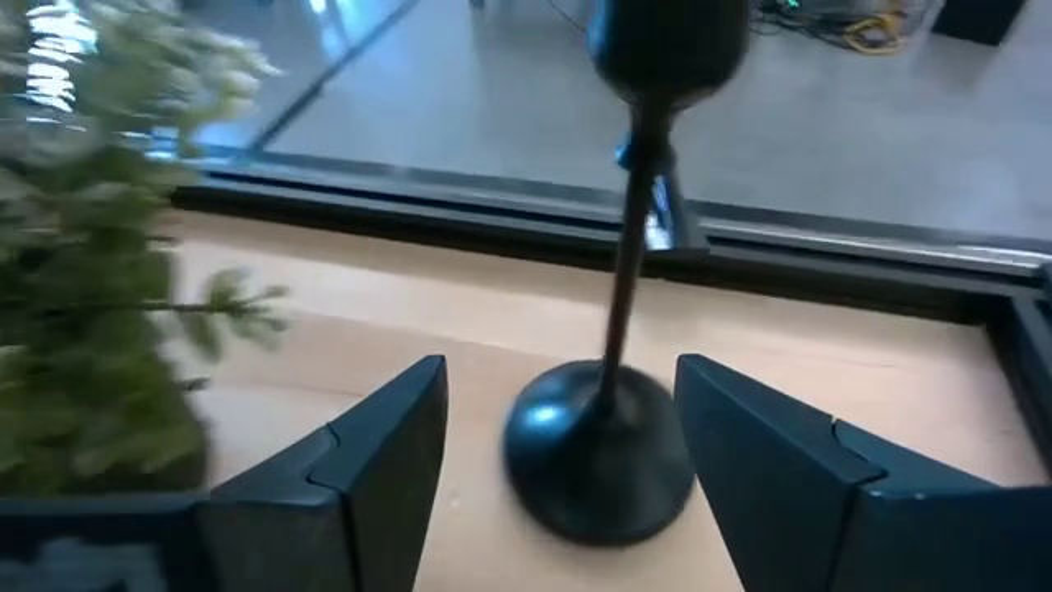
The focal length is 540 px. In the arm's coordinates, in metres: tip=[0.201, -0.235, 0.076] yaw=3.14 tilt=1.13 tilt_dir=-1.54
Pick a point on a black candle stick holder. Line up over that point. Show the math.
Black candle stick holder: pixel (600, 456)
Spot straight below the gripper: (579, 535)
Gap right in the picture ≈ 0.009 m
Gap up in the picture ≈ 0.023 m
Picture right, in the arm's axes = (cos(yaw), sin(yaw)) = (cos(3.14), sin(3.14)) = (-1.000, 0.002)
Picture up, in the arm's axes = (-sin(yaw), cos(yaw)) = (-0.002, -1.000)
Move = gap right * picture right + gap up * picture up = 0.009 * (-1.000, 0.002) + 0.023 * (-0.002, -1.000) = (-0.009, -0.023) m
Target = tip + move = (0.201, -0.235) + (-0.009, -0.023) = (0.192, -0.258) m
Distance to move = sqrt((-0.009)^2 + (-0.023)^2) = 0.025 m
Lined up before the move (within 0.02 m)? 0.025 >= 0.02, so no
